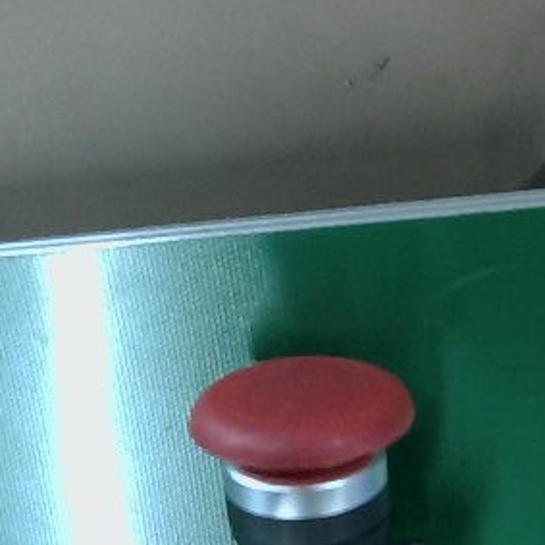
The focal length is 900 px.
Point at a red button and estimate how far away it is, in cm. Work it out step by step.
Position in the image: (291, 420)
Edge pixels: (191, 419), (411, 419)
Span in the image = 411 − 191 = 220 px
True span ≈ 3.9 cm
Depth = focal length × true span / span in the image = 900 × 3.9 / 220 = 16.0 cm
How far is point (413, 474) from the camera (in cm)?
17.9
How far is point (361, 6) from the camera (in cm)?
22.7
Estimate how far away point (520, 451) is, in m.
0.175
